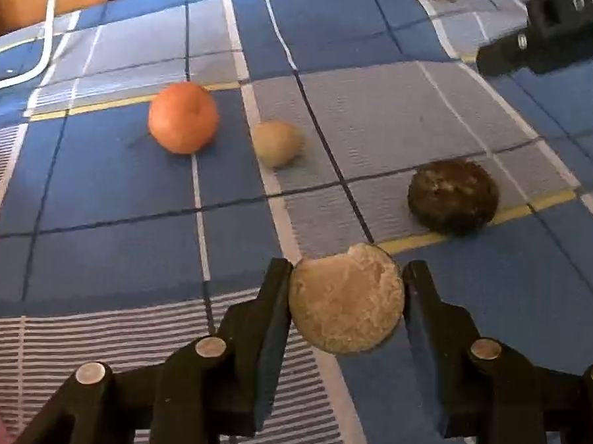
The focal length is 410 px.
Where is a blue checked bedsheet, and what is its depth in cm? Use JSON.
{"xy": [119, 206], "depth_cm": 18.9}
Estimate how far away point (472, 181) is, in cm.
18.8
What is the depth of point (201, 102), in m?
0.214
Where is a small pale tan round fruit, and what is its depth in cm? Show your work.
Position in the image: (277, 143)
Opposite edges: (253, 148), (304, 139)
Apparent span = sqrt((304 - 253)^2 + (148 - 139)^2) = 52 px
Physical span ≈ 2.8 cm
Distance = focal length * physical span / apparent span = 410 * 2.8 / 52 = 22.1 cm
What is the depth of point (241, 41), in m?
0.322
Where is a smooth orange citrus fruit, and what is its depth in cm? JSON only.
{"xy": [183, 118], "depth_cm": 20.3}
